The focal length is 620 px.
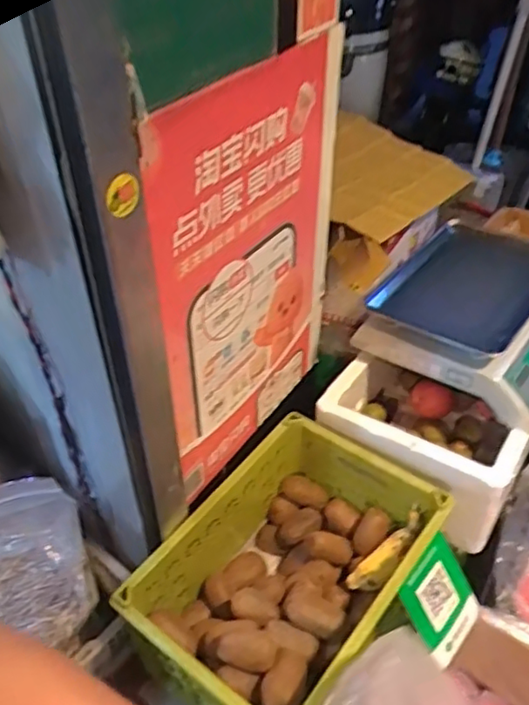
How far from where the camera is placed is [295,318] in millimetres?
1096

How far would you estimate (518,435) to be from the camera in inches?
38.15

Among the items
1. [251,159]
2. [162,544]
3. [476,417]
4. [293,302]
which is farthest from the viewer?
[476,417]

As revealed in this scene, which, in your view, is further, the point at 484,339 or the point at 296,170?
the point at 484,339

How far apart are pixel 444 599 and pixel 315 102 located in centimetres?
72.8

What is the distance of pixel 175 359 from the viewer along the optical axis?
2.637 ft

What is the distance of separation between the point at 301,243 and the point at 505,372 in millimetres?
380

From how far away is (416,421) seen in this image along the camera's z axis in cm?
126.1

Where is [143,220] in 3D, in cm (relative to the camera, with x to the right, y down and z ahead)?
(-11.1, -12.1, 56.8)

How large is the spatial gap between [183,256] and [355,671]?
0.498 m

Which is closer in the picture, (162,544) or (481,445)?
(162,544)

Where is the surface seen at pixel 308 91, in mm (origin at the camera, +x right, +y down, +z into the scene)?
(58, -341, 816)

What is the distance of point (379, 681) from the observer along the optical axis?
0.616m

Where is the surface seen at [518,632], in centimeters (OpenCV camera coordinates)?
(37.8, 41.7, 92.1)

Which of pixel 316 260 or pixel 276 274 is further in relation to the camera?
pixel 316 260

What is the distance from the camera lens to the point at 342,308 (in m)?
1.362

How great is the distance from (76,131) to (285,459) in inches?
28.66

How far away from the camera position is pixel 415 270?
1126mm

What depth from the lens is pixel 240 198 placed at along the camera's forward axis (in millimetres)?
786

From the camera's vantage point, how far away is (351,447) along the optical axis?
3.320 ft

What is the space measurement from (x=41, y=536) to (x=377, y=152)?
113.1cm

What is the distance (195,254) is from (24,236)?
0.928ft

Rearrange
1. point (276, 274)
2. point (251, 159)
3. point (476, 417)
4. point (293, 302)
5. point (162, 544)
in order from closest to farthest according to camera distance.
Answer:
point (251, 159), point (162, 544), point (276, 274), point (293, 302), point (476, 417)
